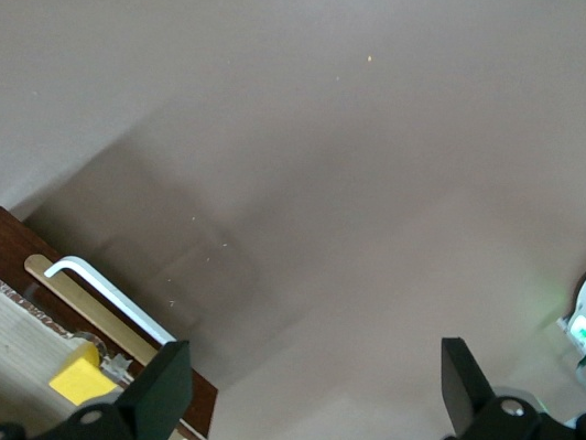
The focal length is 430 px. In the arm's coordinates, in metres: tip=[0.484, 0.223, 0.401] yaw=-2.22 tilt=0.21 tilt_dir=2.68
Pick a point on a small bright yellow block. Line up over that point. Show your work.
Small bright yellow block: at (80, 382)
Spot straight below the gripper: (319, 136)
Error right in the image ≈ -0.252 m
Error up in the image ≈ -0.217 m
Image right, in the arm's axes = (cos(yaw), sin(yaw)) = (cos(-2.22), sin(-2.22)) = (-0.605, -0.797)
Image up, in the arm's axes = (-sin(yaw), cos(yaw)) = (0.797, -0.605)
Move = error right · image right + error up · image up = -0.252 · (-0.605, -0.797) + (-0.217) · (0.797, -0.605) = (-0.020, 0.332) m
Goal = tip + move = (0.484, 0.223) + (-0.020, 0.332) = (0.464, 0.555) m
Length of the move = √((-0.020)² + 0.332²) = 0.333 m
Lined up before the move (within 0.02 m)? 0.333 ≥ 0.02, so no
